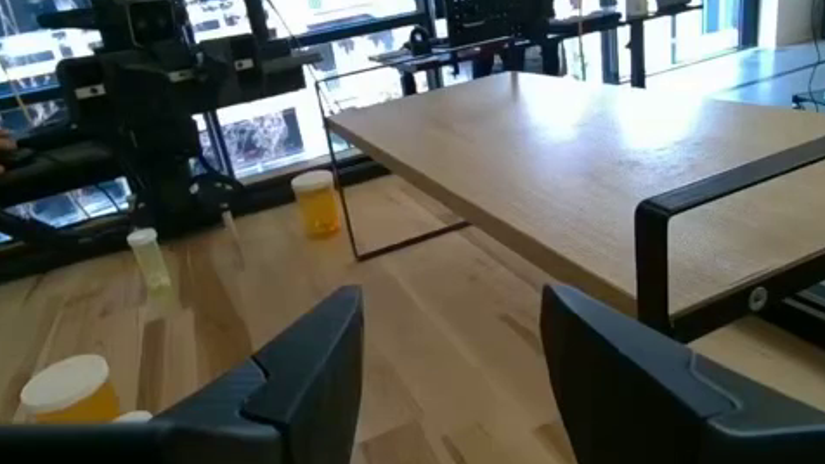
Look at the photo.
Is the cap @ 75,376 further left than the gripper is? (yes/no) Yes
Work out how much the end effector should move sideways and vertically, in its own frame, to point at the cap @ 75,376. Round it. Left 21 centimeters; down 15 centimeters
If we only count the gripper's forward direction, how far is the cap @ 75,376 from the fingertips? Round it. Approximately 18 centimeters
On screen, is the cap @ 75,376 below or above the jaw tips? Below
